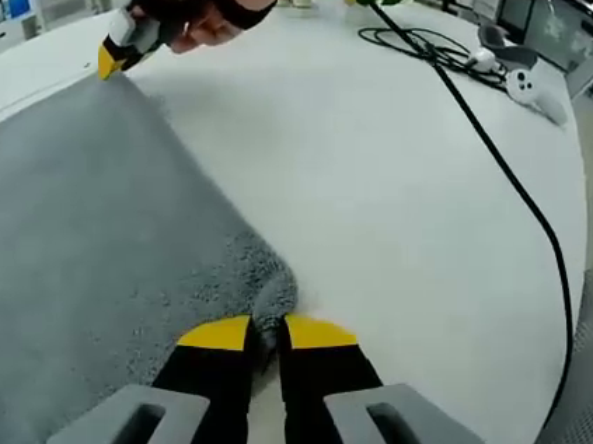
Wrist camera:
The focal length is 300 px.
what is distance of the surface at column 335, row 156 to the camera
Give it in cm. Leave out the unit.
21.6

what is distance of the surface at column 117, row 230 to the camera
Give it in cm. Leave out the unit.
14.2

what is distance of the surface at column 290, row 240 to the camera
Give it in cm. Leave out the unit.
16.4

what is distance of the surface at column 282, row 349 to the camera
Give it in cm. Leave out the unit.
9.7

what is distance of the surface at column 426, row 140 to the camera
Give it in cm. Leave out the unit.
24.6

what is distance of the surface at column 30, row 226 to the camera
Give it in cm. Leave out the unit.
13.0

